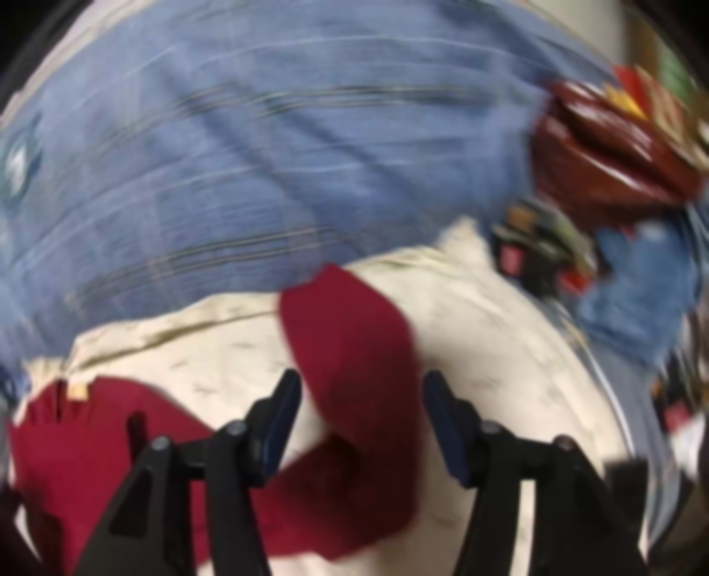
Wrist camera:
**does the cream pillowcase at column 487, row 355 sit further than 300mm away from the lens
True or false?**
False.

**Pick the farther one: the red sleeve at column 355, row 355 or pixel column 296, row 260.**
Pixel column 296, row 260.

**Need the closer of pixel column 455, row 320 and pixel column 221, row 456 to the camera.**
Pixel column 221, row 456.

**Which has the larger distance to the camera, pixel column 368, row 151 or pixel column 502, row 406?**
Pixel column 368, row 151.

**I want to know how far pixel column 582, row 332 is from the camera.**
Approximately 234mm.

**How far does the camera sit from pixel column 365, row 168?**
Approximately 257mm.

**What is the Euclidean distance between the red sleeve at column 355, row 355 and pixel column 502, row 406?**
Approximately 127mm.

